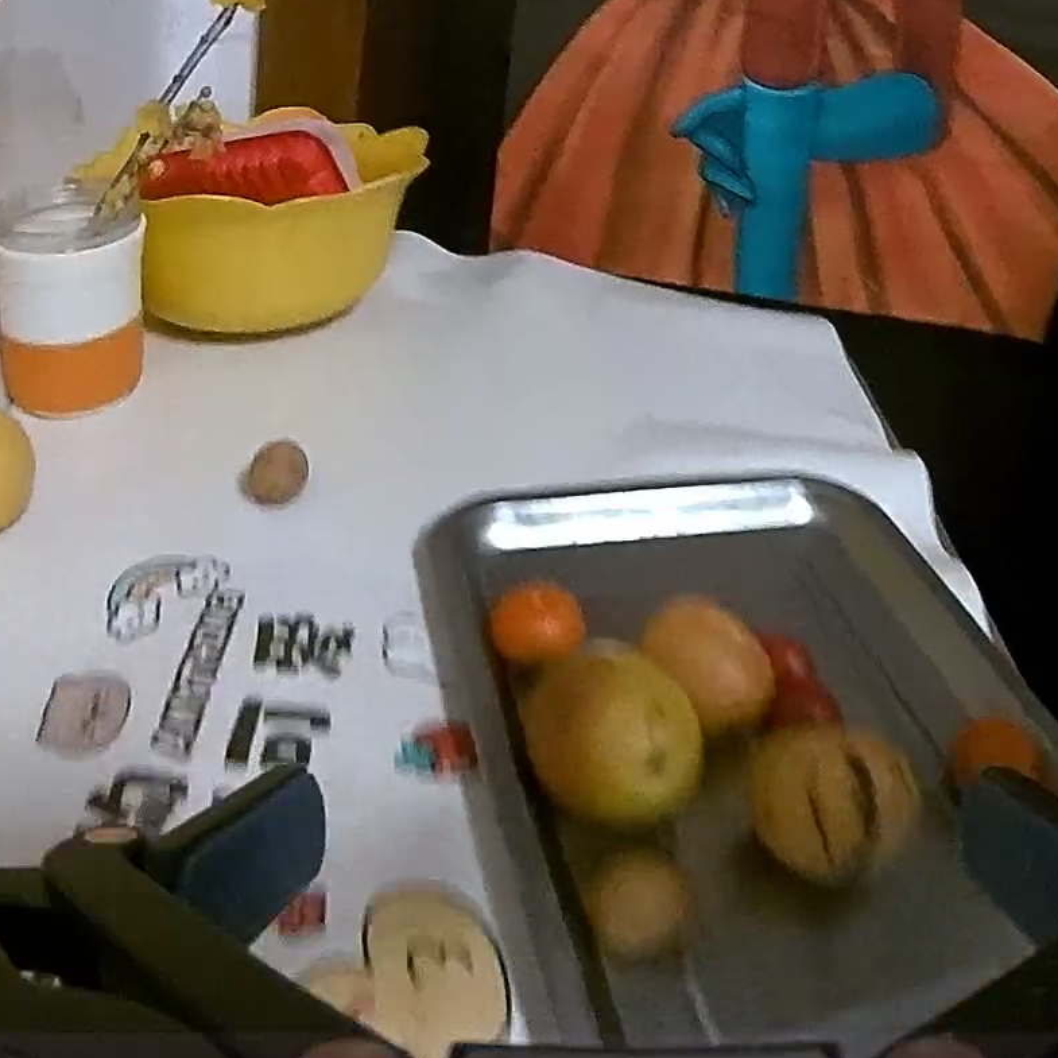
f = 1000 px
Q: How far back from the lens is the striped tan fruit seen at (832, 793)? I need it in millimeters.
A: 279 millimetres
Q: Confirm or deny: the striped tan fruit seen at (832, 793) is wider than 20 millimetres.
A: yes
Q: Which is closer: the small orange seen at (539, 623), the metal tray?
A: the metal tray
